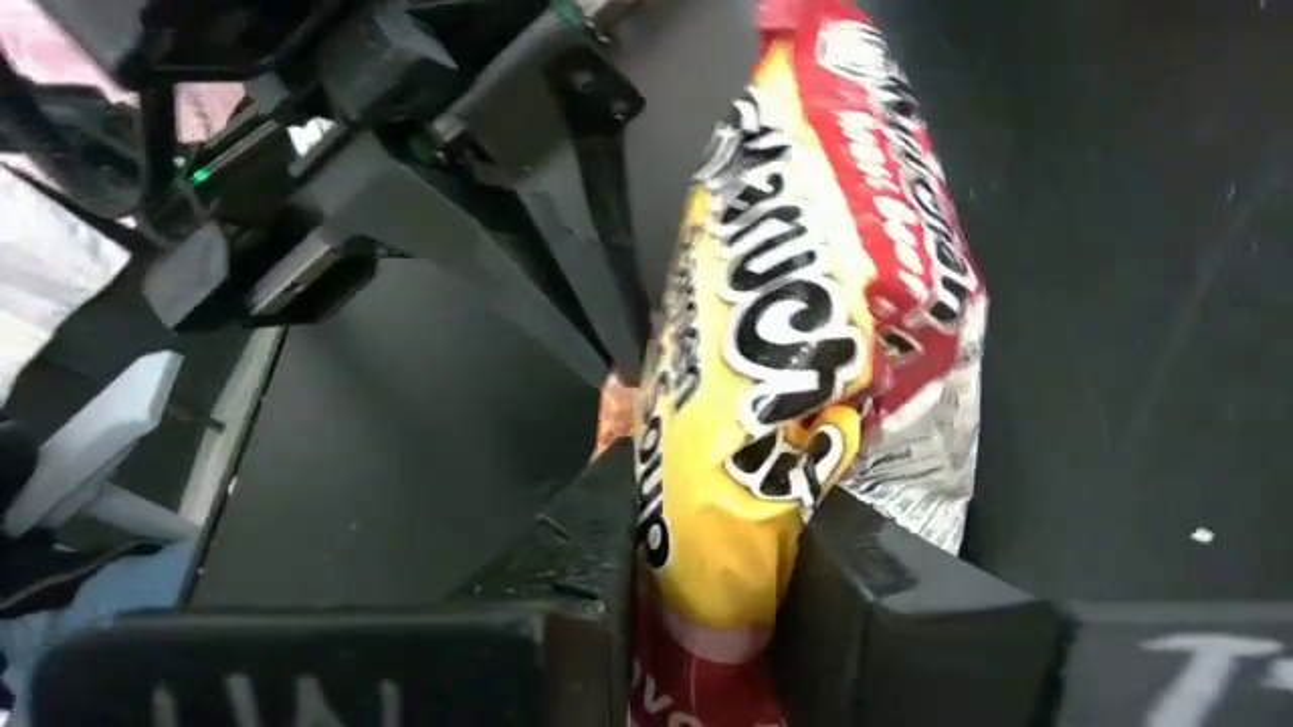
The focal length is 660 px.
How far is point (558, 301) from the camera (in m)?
0.16
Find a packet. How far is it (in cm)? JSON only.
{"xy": [823, 291], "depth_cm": 8.1}
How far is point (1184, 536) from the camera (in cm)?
10.8
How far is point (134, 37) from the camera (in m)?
0.11
